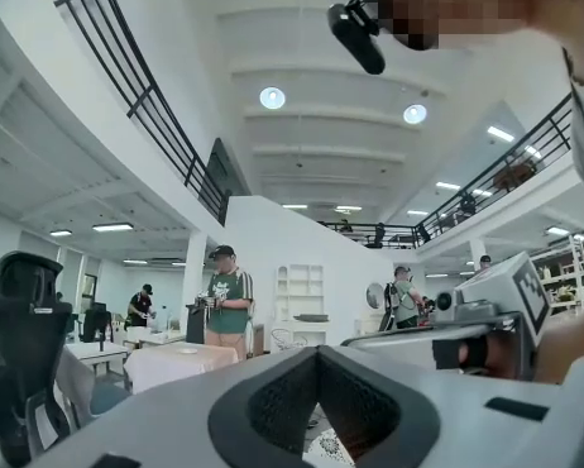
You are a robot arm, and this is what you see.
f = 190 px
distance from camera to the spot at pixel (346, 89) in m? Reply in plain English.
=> Its depth is about 3.55 m.
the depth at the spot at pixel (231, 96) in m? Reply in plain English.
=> I'd estimate 3.83 m.
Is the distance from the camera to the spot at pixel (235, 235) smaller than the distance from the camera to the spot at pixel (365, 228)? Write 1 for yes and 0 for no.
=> 1
